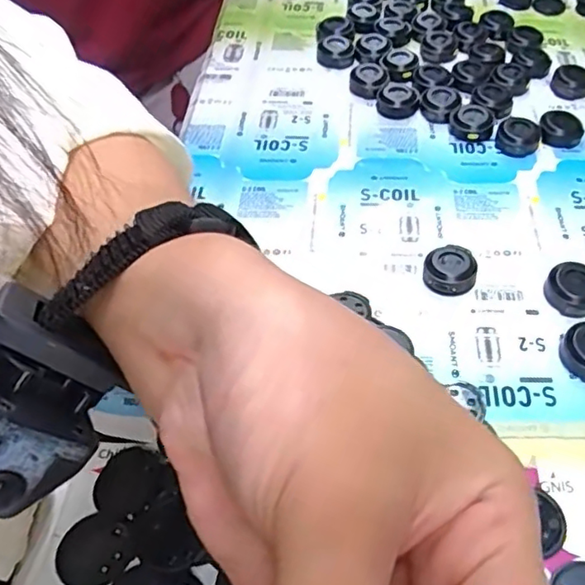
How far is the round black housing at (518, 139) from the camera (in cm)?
39.8
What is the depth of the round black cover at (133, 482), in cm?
25.2
